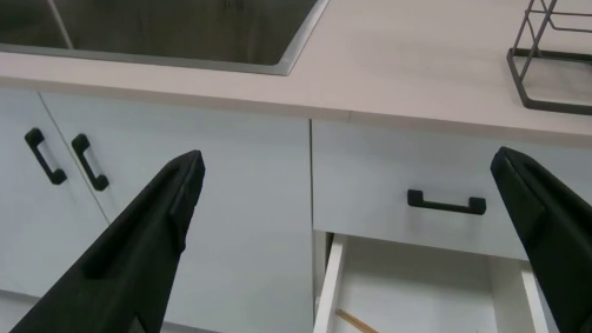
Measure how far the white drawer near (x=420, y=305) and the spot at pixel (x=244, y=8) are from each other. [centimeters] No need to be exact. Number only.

71

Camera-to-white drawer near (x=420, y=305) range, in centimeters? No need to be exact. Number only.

69

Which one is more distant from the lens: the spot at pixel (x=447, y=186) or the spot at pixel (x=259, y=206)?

spot at pixel (x=259, y=206)

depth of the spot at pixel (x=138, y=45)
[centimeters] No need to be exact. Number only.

97

